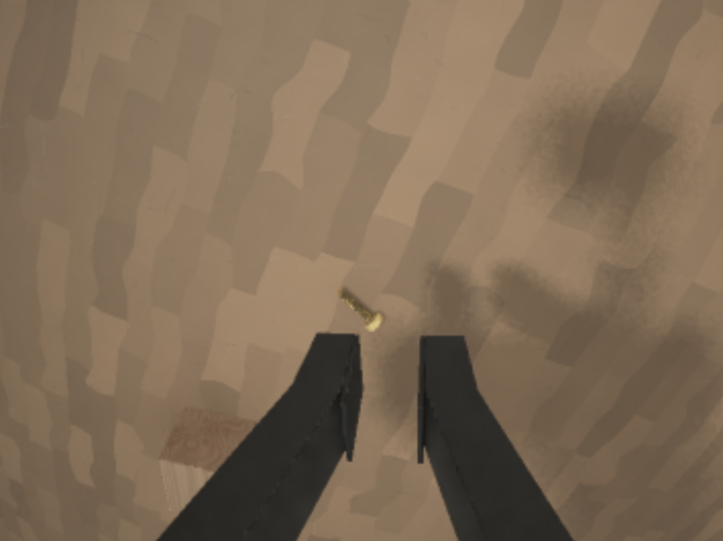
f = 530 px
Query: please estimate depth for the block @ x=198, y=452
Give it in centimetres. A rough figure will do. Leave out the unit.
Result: 27
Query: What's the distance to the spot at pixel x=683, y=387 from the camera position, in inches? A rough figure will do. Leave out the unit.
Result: 10
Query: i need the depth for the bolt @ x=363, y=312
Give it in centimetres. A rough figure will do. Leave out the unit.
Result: 25
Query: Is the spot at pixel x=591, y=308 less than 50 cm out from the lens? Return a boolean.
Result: true
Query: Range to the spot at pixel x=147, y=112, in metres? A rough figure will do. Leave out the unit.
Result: 0.23
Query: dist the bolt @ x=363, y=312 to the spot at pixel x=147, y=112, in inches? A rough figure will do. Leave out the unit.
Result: 5
